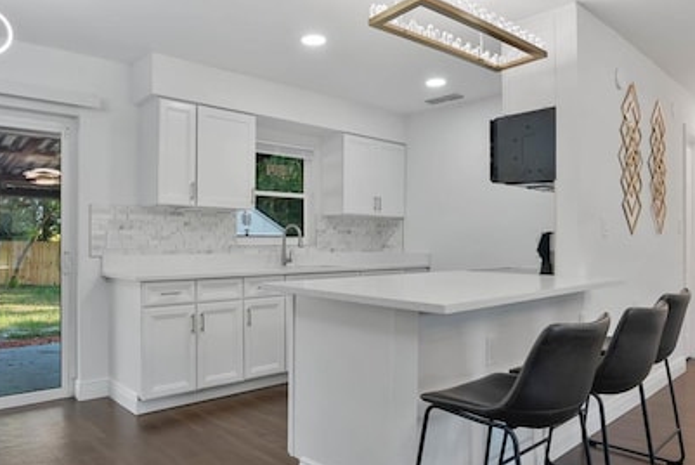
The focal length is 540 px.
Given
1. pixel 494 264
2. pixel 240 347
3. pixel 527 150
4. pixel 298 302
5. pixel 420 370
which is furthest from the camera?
pixel 494 264

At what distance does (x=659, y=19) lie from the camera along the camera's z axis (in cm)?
342

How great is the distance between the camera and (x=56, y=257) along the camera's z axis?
3.77 m

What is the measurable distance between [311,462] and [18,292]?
2.53 metres

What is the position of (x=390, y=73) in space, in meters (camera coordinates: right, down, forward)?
(0.33, -1.25, 4.35)

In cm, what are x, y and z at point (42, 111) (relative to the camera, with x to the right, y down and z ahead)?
(-209, -82, 361)

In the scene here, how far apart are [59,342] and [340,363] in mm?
2516

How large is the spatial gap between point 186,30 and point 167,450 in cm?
248

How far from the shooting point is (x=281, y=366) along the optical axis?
4.13 m

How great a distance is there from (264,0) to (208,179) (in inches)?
60.5

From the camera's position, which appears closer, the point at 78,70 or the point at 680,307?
the point at 680,307

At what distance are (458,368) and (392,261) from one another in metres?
3.37

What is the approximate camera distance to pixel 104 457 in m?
2.72

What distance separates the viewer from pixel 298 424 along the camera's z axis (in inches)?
97.9

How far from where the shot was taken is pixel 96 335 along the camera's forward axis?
12.5 feet

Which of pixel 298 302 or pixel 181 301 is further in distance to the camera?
pixel 181 301

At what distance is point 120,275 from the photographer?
363 cm

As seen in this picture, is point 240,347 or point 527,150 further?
point 240,347

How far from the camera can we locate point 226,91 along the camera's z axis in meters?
4.19

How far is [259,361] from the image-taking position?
157 inches

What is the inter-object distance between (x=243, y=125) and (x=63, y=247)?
1.63m

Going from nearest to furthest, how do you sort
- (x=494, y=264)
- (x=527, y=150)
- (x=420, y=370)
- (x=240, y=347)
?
(x=420, y=370) < (x=527, y=150) < (x=240, y=347) < (x=494, y=264)

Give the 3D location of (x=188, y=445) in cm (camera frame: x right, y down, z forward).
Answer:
(-88, 117, 292)
